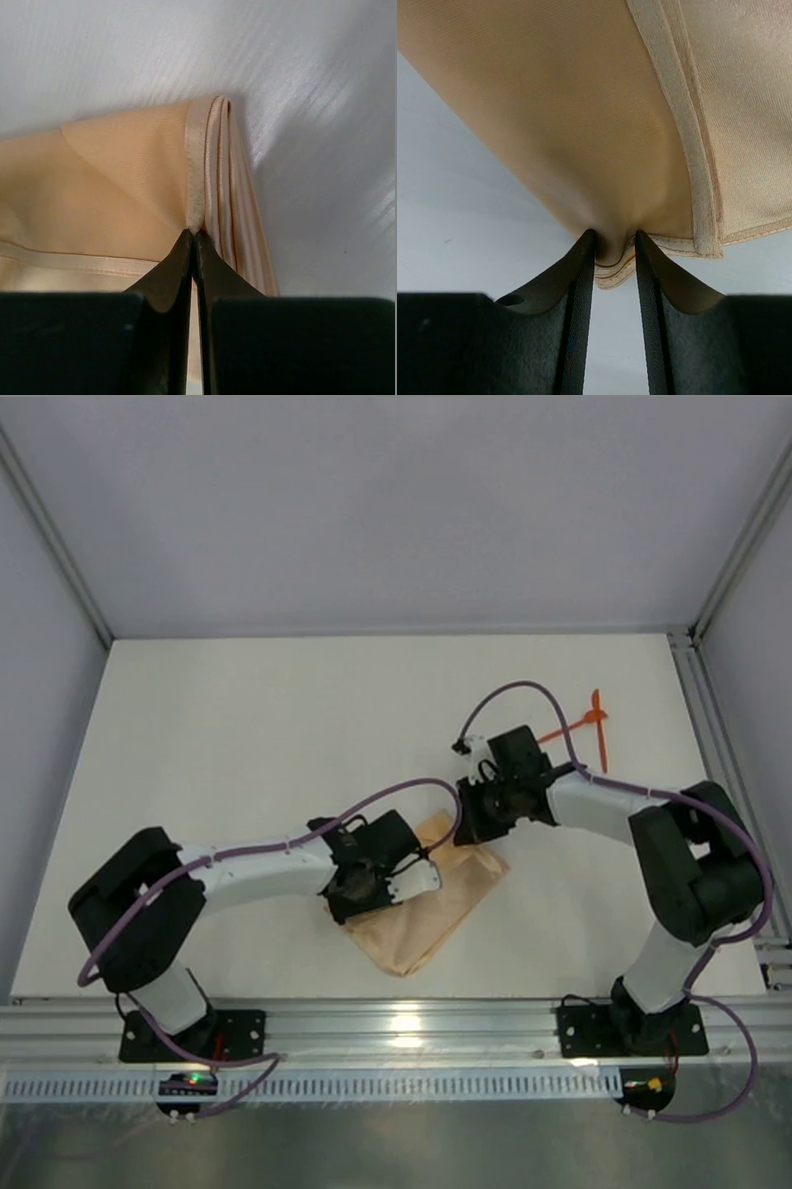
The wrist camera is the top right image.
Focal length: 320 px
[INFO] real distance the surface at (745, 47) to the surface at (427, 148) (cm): 13
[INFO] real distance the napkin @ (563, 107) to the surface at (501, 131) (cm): 3
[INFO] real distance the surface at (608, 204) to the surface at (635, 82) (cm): 5
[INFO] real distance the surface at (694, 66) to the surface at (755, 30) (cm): 2
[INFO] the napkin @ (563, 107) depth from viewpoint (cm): 11
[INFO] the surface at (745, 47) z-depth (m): 0.09
